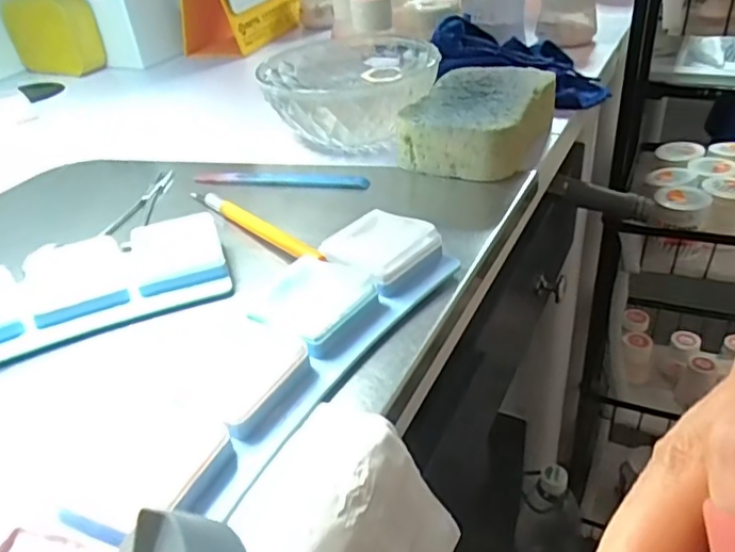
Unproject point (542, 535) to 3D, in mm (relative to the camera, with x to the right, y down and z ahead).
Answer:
(265, 392, 934)

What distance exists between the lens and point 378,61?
0.457 metres

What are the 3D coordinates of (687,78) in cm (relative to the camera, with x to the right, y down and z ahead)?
(44.5, -27.5, 85.9)

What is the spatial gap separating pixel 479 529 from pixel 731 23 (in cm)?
71.2

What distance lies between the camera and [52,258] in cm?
29.5

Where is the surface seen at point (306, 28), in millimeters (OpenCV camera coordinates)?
(-73, -294, 735)

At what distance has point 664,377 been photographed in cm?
85.5

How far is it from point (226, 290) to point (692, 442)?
0.226 meters

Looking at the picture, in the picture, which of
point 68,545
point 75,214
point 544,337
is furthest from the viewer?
point 544,337

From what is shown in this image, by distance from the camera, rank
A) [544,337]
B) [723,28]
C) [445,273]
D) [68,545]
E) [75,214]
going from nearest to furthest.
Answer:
[68,545] → [445,273] → [75,214] → [723,28] → [544,337]

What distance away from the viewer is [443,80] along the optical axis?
0.424 metres

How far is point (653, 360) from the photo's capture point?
84.7 cm

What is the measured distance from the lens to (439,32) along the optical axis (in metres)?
0.477

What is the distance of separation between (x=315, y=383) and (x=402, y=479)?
46 millimetres

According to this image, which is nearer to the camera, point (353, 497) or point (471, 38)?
point (353, 497)

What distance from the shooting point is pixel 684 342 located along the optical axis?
851mm

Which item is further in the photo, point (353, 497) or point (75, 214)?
point (75, 214)

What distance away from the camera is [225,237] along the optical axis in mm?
335

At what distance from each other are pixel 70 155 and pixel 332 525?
46.4cm

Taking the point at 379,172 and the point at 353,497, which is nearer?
the point at 353,497

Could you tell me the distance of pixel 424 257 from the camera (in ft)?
0.922

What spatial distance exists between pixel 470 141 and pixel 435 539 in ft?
0.707

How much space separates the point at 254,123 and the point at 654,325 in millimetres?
694
